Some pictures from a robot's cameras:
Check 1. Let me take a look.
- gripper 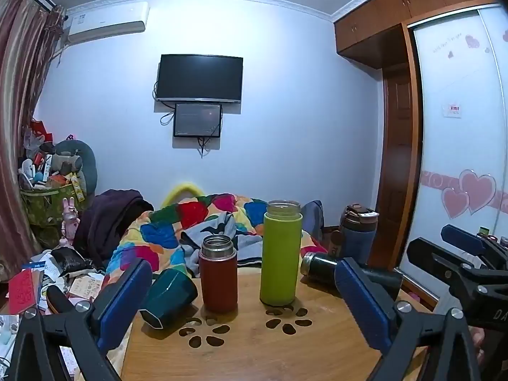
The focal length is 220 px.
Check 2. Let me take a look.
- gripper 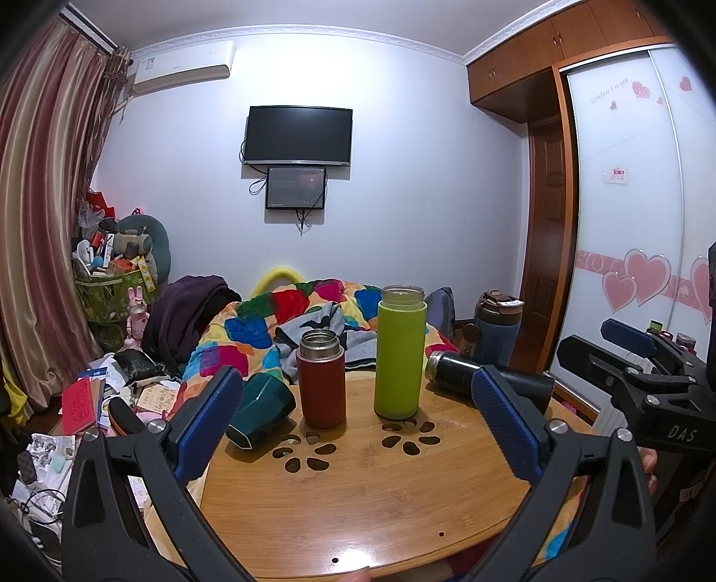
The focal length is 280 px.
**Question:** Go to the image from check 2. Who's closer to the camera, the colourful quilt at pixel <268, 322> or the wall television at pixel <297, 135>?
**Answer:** The colourful quilt is nearer.

